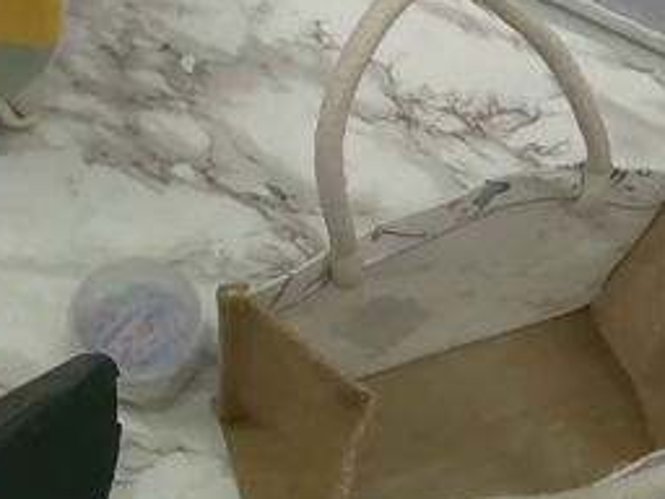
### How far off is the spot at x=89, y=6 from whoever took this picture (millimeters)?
625 millimeters.

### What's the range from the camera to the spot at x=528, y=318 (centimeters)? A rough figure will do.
About 55 centimeters.

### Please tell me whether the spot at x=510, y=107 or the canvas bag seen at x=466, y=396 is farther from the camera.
My answer is the spot at x=510, y=107.

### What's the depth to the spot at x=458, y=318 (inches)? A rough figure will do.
About 21 inches.

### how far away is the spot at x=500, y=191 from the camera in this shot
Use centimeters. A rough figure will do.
Its depth is about 42 centimeters.

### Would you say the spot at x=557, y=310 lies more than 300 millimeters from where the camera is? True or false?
true

